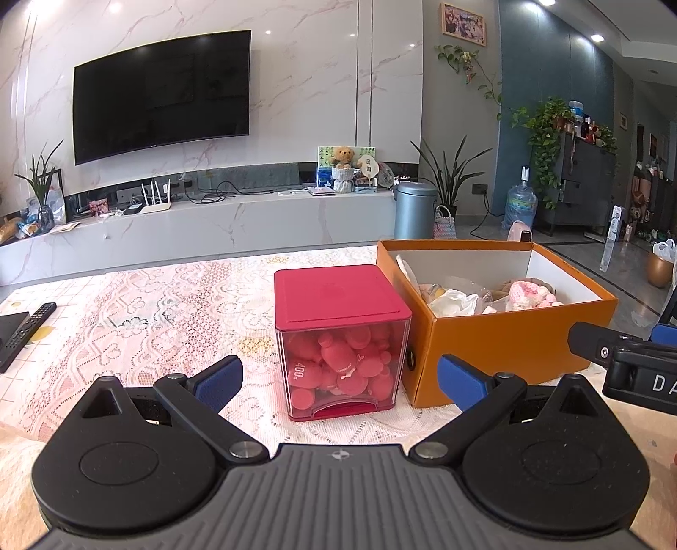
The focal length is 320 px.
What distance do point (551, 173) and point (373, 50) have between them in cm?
178.4

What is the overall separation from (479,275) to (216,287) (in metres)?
0.458

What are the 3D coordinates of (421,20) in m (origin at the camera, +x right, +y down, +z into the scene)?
(0.583, -1.877, 1.617)

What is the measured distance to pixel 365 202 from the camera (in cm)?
189.1

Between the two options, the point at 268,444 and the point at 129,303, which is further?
the point at 129,303

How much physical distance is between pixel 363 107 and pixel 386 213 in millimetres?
733

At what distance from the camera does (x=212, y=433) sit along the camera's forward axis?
0.067m

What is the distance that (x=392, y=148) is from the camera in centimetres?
203.0

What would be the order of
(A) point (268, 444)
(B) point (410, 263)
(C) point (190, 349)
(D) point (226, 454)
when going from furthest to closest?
1. (B) point (410, 263)
2. (C) point (190, 349)
3. (A) point (268, 444)
4. (D) point (226, 454)

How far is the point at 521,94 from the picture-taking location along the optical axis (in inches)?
79.14

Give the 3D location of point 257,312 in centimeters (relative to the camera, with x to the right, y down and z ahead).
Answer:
(-12.9, 4.5, 48.1)

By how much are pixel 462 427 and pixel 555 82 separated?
339.7cm

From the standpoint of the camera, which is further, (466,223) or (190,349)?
(466,223)

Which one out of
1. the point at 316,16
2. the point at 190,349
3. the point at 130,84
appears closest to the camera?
the point at 190,349

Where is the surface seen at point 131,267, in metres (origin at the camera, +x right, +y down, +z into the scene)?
(-1.280, -0.096, 1.647)

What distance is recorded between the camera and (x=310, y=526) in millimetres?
44

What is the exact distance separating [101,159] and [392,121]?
198.2 centimetres

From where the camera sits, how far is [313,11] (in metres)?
1.463

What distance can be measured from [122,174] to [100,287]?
5.168 ft

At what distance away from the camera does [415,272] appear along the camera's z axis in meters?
0.467

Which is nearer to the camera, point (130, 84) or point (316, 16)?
point (130, 84)

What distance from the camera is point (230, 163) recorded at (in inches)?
71.23

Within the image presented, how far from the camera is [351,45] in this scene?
163.5cm
